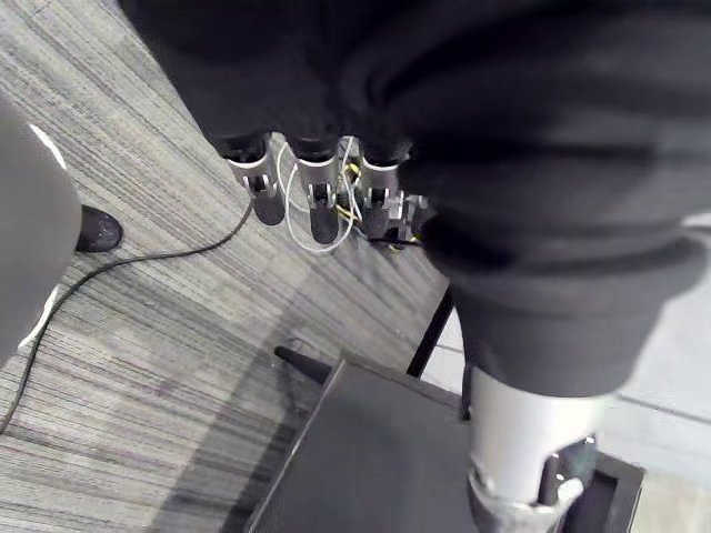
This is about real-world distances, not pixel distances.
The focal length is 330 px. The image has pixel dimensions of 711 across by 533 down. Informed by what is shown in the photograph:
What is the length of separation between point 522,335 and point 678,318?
0.811m

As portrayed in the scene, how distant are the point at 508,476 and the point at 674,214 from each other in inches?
4.93

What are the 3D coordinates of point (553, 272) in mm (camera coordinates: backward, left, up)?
(-70, -39, 1)

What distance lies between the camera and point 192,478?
2.006ft

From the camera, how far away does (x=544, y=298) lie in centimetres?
7.4

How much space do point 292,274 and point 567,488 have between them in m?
0.621

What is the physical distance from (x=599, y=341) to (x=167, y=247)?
0.615 metres

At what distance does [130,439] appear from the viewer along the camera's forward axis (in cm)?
54.4

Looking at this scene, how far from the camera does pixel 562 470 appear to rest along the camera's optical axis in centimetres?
13.0

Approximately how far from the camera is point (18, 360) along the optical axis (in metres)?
0.456

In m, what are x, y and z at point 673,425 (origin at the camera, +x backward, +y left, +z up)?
(-0.583, -0.537, -0.258)

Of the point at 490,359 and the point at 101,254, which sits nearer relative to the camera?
the point at 490,359

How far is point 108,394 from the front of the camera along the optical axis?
521 mm

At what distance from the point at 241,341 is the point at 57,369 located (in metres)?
0.265

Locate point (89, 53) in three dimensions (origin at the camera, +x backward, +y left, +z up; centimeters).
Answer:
(-47.6, 40.2, 32.6)

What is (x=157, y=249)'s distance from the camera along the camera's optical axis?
0.547 metres

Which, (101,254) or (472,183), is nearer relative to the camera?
(472,183)

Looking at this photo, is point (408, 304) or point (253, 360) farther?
point (408, 304)

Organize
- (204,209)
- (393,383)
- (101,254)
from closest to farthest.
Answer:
(393,383) < (101,254) < (204,209)

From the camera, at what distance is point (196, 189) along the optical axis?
57.5 centimetres

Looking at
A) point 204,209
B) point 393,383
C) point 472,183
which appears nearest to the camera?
point 472,183

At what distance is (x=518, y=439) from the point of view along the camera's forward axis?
0.411 feet

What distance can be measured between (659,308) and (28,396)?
27.01 inches
